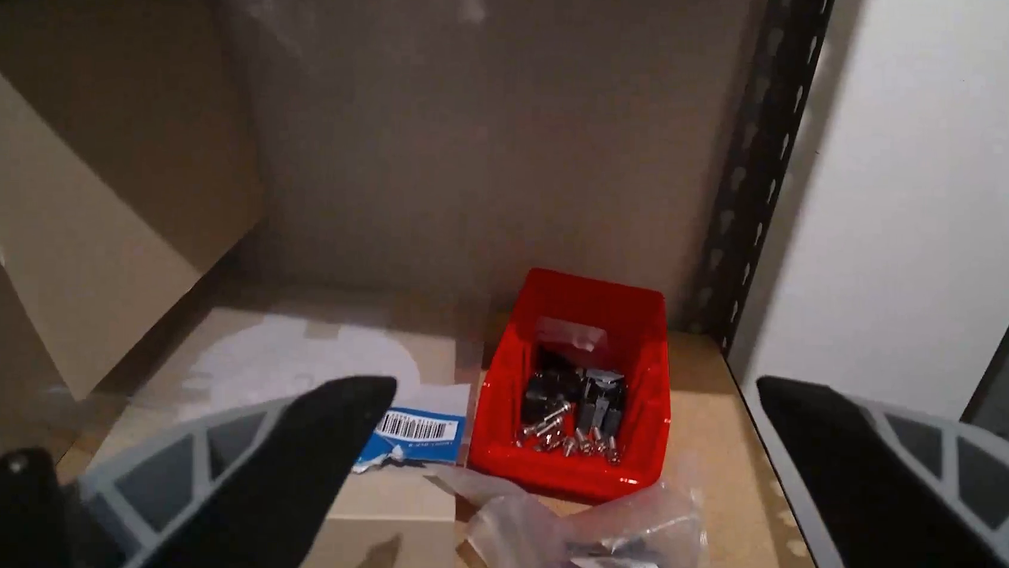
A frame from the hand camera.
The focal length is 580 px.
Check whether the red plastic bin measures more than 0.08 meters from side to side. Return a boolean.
true

